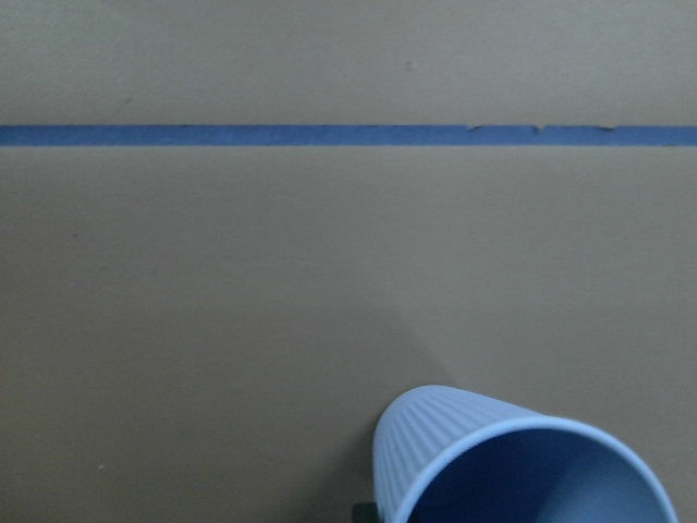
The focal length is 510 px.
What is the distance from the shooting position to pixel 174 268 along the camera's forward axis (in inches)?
9.38

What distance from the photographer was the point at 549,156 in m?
0.240

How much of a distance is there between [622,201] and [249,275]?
18.0 cm

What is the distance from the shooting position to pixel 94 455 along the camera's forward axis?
23.8 centimetres

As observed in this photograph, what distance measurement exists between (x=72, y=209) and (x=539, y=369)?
23.3 centimetres

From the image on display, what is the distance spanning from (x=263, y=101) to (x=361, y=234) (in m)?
0.078

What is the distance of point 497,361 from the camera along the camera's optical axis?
0.787 feet

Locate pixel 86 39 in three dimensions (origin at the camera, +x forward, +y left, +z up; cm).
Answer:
(23.8, 12.4, 10.6)

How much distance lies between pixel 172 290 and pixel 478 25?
19.1 centimetres

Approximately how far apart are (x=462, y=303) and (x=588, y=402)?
0.251 ft

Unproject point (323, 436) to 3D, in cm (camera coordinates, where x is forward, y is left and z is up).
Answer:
(23.9, 1.2, -8.1)

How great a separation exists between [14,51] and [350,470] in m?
0.253

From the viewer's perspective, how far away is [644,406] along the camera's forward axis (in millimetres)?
240

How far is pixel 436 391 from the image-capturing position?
0.770 ft

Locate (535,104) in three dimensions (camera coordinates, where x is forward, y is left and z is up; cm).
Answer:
(24.0, -8.8, 7.6)

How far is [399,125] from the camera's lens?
0.240m

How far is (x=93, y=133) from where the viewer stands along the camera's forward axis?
238 mm

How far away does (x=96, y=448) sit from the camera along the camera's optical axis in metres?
0.238
